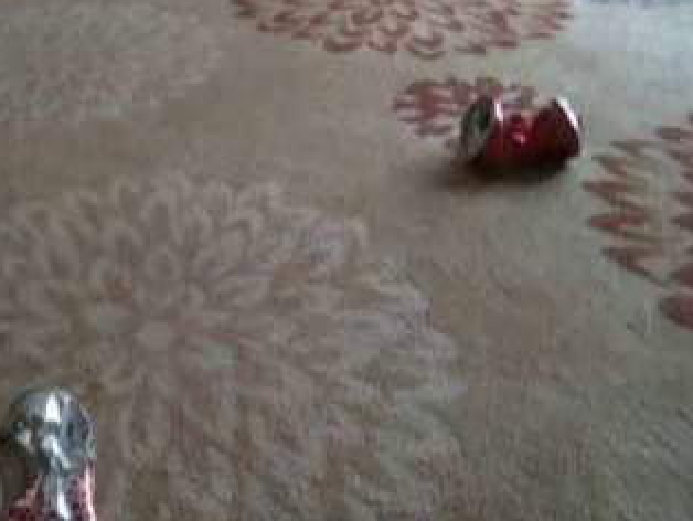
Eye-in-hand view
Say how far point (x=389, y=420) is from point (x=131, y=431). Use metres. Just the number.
0.164
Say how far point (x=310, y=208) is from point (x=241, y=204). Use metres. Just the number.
0.063
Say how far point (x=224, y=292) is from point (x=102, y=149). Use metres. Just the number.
0.265
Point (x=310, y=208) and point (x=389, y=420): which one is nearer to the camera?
point (x=389, y=420)
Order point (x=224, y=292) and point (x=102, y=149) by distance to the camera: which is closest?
point (x=224, y=292)
